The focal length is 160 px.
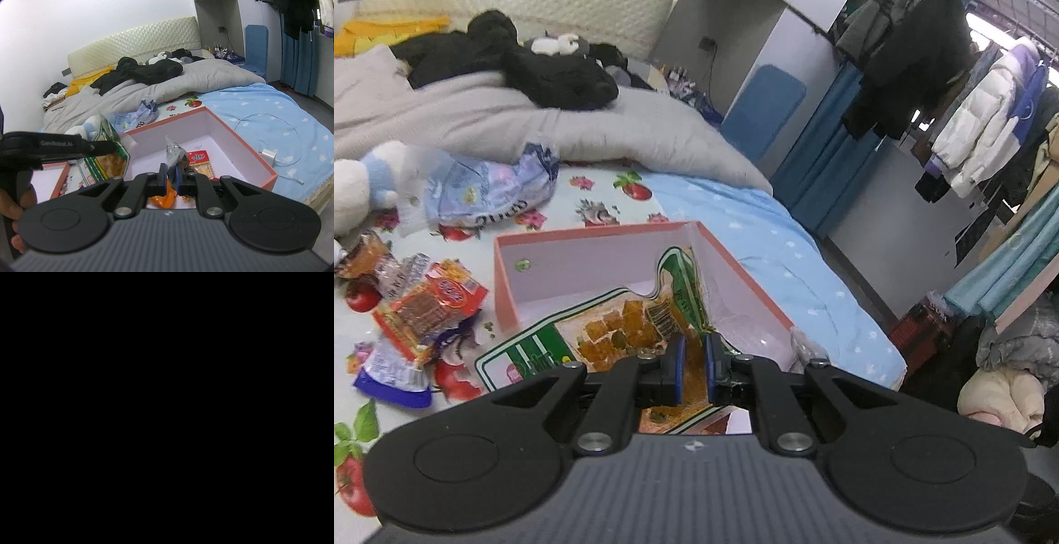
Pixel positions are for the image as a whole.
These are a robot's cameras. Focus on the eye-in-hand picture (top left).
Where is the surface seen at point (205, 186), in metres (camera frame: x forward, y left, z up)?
(0.080, -0.020, -0.031)

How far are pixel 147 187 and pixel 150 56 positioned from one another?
6.698 feet

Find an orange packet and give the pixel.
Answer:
(165, 199)

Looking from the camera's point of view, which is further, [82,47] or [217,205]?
[82,47]

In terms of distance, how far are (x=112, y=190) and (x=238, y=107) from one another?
0.700m

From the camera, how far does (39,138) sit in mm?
96

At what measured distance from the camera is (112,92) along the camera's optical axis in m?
0.909

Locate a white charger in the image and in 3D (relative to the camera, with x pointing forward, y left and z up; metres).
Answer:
[269, 155], at (0.374, -0.287, -0.076)

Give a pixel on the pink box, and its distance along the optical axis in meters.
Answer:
(227,140), 0.421 meters

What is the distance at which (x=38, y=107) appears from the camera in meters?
1.503

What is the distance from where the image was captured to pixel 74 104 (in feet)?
3.439

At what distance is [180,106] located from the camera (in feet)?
2.570

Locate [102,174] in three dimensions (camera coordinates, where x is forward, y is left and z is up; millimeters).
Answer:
(195, 92, -62)

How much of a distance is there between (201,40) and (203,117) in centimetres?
179.3

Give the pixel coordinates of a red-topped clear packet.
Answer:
(198, 161)

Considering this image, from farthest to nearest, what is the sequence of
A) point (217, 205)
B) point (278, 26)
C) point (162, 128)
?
point (278, 26) → point (162, 128) → point (217, 205)

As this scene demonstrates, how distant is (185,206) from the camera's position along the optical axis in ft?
1.153

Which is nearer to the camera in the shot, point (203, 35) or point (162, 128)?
point (162, 128)

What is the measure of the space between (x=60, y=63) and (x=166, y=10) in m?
1.696

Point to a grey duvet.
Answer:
[188, 84]

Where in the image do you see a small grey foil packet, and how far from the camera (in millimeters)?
[174,151], 144 millimeters

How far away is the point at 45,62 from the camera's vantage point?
1649 mm

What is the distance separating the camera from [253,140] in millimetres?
481
